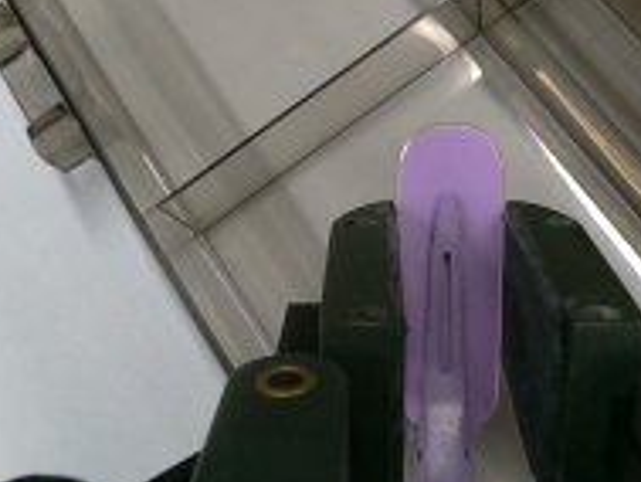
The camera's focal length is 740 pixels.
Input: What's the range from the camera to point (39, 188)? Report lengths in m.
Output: 0.148 m
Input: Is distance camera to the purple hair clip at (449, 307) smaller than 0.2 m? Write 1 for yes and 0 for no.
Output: 1
